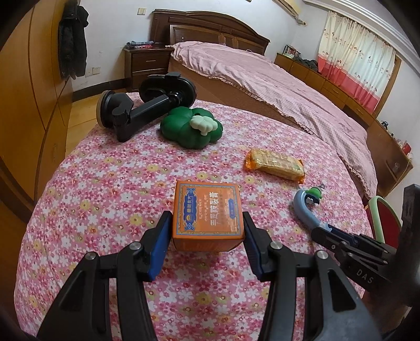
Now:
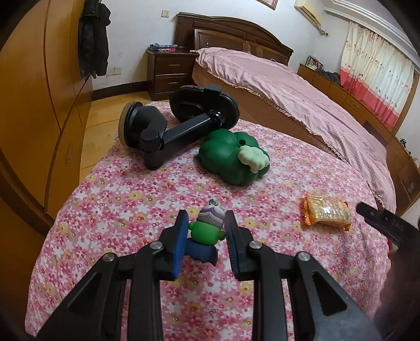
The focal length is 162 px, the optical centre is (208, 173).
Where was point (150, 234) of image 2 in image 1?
[118, 185]
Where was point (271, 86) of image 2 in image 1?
[244, 75]
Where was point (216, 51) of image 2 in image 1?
[191, 44]
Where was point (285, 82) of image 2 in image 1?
[259, 70]
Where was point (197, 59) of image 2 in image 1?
[172, 54]
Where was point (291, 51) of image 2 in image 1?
[268, 41]
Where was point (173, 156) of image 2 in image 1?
[139, 131]
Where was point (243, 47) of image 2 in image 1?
[218, 40]
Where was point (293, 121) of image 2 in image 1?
[265, 105]
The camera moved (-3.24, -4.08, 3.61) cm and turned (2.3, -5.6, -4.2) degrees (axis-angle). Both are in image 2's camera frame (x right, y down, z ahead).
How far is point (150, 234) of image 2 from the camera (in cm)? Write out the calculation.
Match in image 1: (118, 185)
Lens distortion: too large to triangulate
Depth by eye ≈ 13.0 cm
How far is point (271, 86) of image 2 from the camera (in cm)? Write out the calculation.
Match in image 1: (244, 75)
Lens distortion: too large to triangulate
Depth by eye ≈ 87.6 cm
